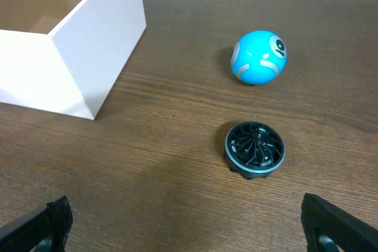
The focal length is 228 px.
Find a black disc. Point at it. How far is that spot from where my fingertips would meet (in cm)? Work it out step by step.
Where the fingertips would meet: pixel (179, 208), depth ~ 9.5 cm
Black disc: pixel (254, 148), depth ~ 20.1 cm
Forward = object depth - fingertip depth = 20.1 - 9.5 = 10.6 cm
Right of the fingertips ~ 6.6 cm
Down from the fingertips ~ -1.4 cm
Straight-line distance = sqrt(forward**2 + right**2 + down**2) = sqrt(10.6**2 + 6.6**2 + (-1.4)**2) = 12.6 cm
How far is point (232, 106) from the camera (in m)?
0.257
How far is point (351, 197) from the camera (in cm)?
19.6
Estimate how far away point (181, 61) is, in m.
0.305
